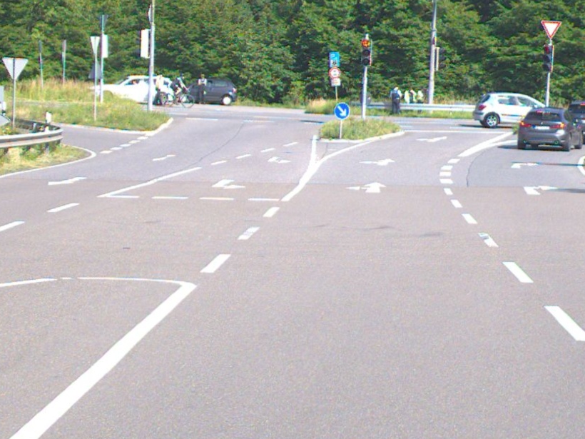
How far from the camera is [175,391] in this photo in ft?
44.1

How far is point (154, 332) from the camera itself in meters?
16.9

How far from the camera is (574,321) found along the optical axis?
18772 millimetres

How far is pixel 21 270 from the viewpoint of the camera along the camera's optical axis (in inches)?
918

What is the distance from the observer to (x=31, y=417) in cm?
1224

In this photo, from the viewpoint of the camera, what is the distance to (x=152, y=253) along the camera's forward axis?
26198 mm

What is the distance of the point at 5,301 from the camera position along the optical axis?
19547 mm

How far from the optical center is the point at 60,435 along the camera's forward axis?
11608 mm

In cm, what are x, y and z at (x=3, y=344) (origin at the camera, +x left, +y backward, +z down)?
(188, -1603, 80)

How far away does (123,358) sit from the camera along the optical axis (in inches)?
597

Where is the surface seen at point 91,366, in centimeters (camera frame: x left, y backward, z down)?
(119, -1462, 87)
